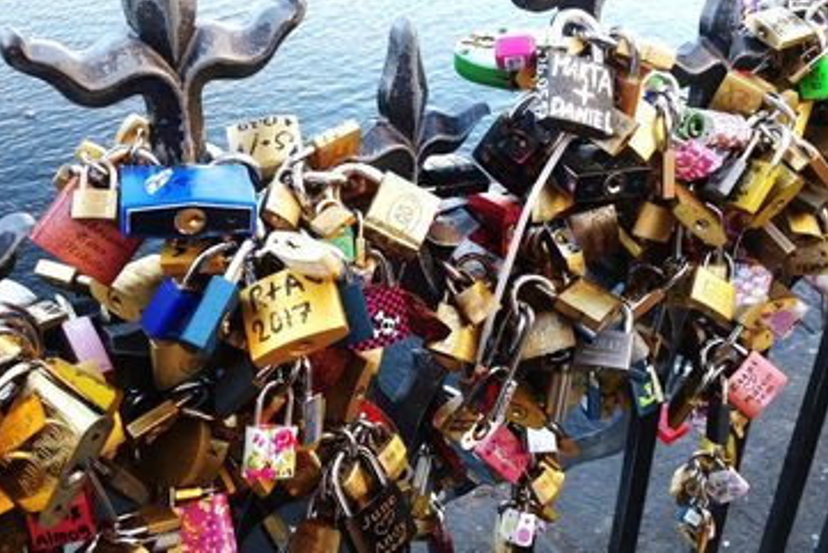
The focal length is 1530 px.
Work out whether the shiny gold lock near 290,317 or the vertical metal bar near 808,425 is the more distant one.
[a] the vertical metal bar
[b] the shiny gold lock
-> [a]
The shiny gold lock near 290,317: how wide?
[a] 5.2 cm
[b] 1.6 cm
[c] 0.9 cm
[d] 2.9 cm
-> [a]
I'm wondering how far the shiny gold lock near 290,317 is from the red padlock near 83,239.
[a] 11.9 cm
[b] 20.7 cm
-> [a]
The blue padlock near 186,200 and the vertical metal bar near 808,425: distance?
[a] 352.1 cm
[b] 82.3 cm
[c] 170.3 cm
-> [b]
